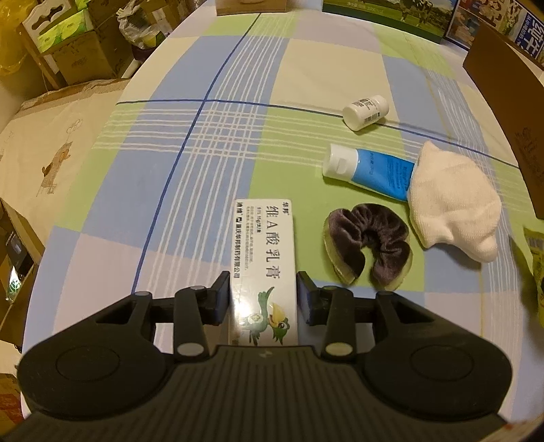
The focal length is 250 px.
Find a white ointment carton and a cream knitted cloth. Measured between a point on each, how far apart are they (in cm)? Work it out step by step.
White ointment carton: pixel (263, 261), depth ≈ 14.5 cm
Cream knitted cloth: pixel (452, 197), depth ≈ 15.8 cm
Difference across the image ≈ 15.2 cm
Depth difference = 15.8 - 14.5 = 1.3 cm
Total distance = √(difference across the image² + depth difference²) = √(15.2² + 1.3²) = 15.3 cm
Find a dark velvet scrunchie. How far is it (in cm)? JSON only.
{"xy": [368, 243], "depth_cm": 16.7}
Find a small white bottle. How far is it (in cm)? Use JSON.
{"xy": [366, 111], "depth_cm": 21.8}
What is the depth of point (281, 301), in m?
0.134
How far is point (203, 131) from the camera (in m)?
0.236
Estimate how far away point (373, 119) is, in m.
0.226
